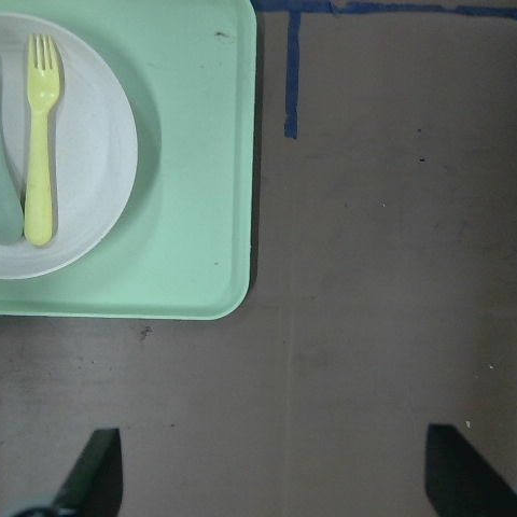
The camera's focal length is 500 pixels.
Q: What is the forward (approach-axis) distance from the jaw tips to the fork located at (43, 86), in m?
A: 0.244 m
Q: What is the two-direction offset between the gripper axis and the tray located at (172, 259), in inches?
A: left 2.5 in; up 1.3 in
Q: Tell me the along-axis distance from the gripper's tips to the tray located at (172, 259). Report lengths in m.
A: 0.255 m
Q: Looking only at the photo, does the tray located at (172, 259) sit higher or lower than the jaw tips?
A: higher
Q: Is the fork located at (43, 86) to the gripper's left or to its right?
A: left
